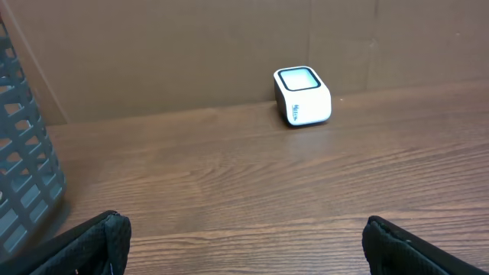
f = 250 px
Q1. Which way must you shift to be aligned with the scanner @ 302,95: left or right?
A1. right

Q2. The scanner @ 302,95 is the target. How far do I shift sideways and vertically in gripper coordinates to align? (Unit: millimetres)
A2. right 108 millimetres, then down 62 millimetres

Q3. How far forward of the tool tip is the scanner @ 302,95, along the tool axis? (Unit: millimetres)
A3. 384 millimetres

